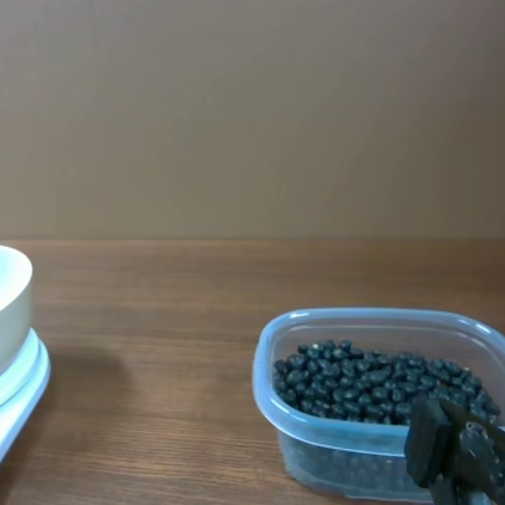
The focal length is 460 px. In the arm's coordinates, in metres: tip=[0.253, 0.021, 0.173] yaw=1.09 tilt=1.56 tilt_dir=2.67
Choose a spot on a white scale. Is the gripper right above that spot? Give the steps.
White scale: at (11, 394)
Where the gripper would land: below the image
Error right in the image ≈ -0.153 m
Error up in the image ≈ 0.187 m
Image right, in the arm's axes = (cos(yaw), sin(yaw)) = (cos(1.09), sin(1.09)) = (0.462, 0.887)
Image up, in the arm's axes = (-sin(yaw), cos(yaw)) = (-0.887, 0.462)
Move = error right · image right + error up · image up = -0.153 · (0.462, 0.887) + 0.187 · (-0.887, 0.462) = (-0.237, -0.049) m
New position = tip + move = (0.253, 0.021) + (-0.237, -0.049) = (0.016, -0.028) m
Distance to move = √((-0.237)² + (-0.049)²) = 0.242 m
Lined up (within 0.02 m)? 0.242 ≥ 0.02, so no
